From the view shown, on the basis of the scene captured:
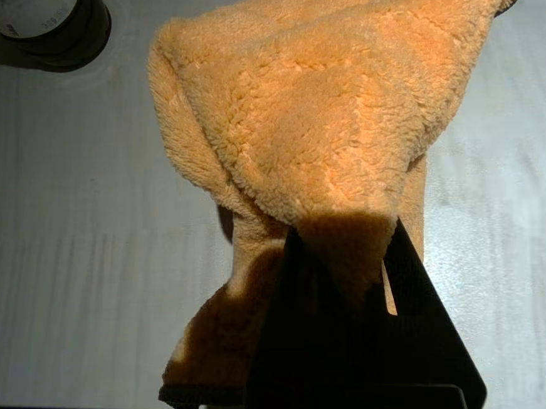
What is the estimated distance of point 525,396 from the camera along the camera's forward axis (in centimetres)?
21.1

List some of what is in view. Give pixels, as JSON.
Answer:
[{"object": "cloth", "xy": [316, 114]}]

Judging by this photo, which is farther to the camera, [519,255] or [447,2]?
[519,255]

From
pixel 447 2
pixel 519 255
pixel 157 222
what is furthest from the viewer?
pixel 157 222

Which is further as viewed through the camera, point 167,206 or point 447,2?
point 167,206

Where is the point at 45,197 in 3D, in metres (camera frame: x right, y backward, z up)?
(-0.149, -0.279, 0.005)

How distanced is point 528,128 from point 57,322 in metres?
0.32

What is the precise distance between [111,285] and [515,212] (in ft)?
0.82

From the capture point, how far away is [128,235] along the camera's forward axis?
264mm

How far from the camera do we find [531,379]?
0.699 feet

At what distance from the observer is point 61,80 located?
29.9 centimetres

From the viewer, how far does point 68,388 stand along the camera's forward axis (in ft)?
0.82

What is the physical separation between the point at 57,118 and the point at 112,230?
0.09m

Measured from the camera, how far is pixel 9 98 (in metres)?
0.30

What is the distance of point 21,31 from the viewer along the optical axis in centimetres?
25.7

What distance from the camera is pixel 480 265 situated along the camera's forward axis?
231mm

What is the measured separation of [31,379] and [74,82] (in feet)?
0.64

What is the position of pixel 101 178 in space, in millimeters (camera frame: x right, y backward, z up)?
(-112, -277, 17)
